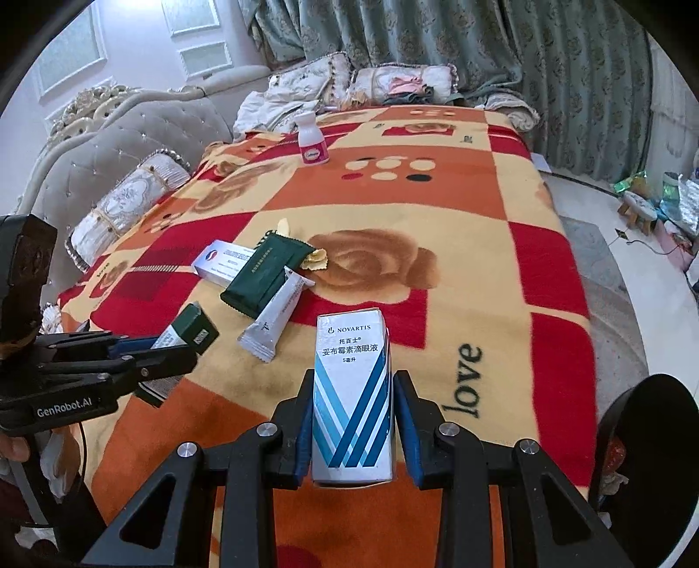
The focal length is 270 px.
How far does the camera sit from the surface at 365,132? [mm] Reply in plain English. The distance from the camera to the surface at 365,132 comes out to 552 mm.
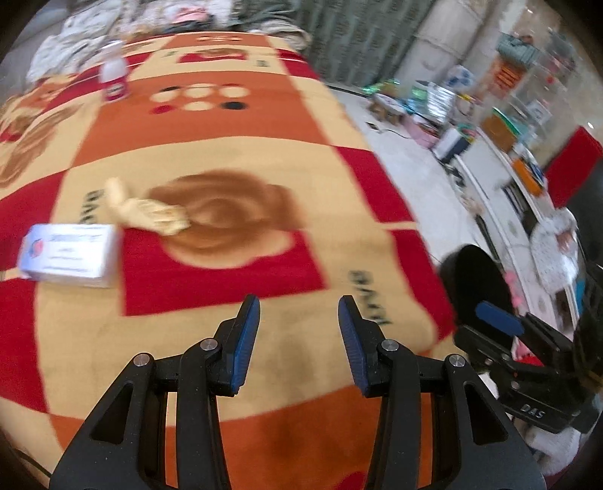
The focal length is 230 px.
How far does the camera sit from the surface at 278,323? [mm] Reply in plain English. The distance from the camera to the surface at 278,323 comes out to 155 mm.
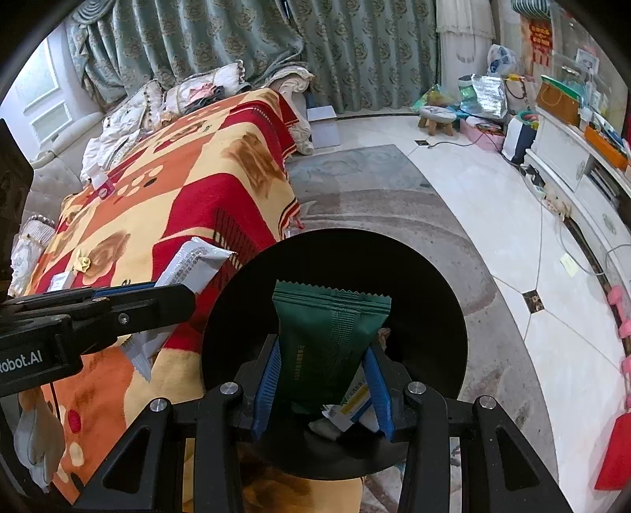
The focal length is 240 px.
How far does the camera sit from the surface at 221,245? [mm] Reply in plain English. The distance from the camera to the surface at 221,245 comes out to 247 mm.
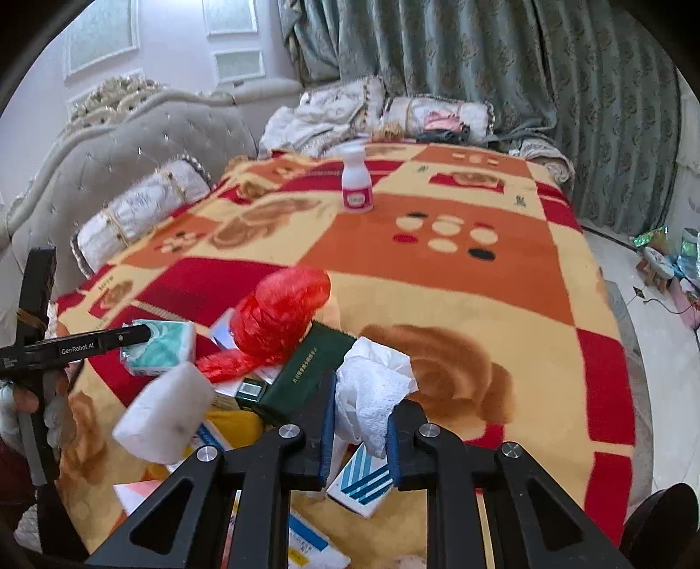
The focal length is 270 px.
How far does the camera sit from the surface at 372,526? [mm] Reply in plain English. The distance from the camera to the surface at 372,526 comes out to 128 mm.
